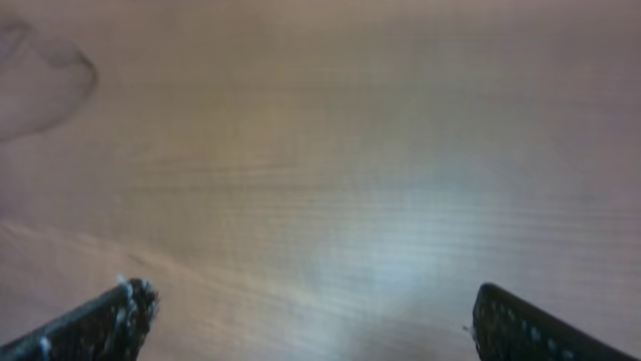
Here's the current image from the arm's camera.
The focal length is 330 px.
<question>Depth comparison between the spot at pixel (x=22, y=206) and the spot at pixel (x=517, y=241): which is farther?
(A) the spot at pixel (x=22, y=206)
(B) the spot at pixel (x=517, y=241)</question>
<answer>A</answer>
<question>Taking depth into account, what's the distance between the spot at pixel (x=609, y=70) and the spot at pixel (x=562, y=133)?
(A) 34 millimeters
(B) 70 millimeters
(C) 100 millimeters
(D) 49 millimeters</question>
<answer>B</answer>
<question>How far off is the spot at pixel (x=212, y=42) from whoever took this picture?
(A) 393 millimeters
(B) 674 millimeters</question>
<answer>A</answer>
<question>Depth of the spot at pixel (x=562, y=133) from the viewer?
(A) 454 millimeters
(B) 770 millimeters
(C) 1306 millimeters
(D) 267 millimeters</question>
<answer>D</answer>
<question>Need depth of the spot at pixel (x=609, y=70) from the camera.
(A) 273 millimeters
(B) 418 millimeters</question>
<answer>A</answer>
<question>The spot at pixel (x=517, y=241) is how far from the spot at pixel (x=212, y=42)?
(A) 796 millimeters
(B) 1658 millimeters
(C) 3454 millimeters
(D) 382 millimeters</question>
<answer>D</answer>
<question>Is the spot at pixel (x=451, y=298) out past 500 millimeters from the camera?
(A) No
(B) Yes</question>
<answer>A</answer>
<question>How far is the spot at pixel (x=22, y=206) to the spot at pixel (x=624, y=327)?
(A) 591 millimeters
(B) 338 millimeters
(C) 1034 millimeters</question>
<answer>A</answer>
